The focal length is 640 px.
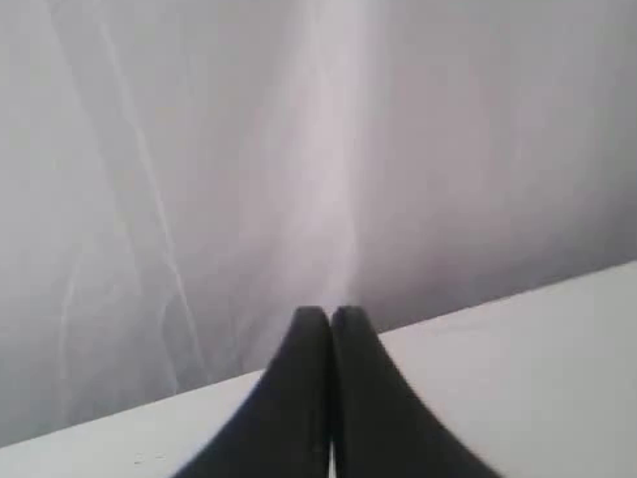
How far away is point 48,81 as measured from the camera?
1.954 ft

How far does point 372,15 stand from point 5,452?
0.590 metres

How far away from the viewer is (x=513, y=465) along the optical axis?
61.5 cm

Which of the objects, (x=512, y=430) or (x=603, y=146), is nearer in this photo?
(x=512, y=430)

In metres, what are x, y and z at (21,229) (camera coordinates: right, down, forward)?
(-0.297, -0.011, 0.650)

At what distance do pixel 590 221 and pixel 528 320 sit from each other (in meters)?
0.164

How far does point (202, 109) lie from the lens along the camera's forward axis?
64.4 cm

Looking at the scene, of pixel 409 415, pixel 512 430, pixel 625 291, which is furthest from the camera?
pixel 625 291

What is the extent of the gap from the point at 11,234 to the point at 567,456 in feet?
1.885

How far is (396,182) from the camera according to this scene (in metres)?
0.744

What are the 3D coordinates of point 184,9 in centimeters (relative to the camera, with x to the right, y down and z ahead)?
(-12.8, -21.8, 59.9)

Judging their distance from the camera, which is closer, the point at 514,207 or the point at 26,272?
the point at 26,272

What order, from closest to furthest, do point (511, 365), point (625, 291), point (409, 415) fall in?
point (409, 415), point (511, 365), point (625, 291)

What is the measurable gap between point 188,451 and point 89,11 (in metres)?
0.436

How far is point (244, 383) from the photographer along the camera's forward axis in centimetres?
75.5

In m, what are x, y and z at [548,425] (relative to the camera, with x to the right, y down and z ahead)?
(0.227, 0.182, 0.656)

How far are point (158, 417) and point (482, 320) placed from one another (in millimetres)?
404

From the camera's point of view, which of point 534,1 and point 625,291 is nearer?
point 534,1

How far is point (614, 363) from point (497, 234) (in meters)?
0.196

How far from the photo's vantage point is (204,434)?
2.260ft

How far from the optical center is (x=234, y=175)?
68.5 cm

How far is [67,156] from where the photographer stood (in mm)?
630

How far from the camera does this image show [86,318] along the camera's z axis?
2.326 feet
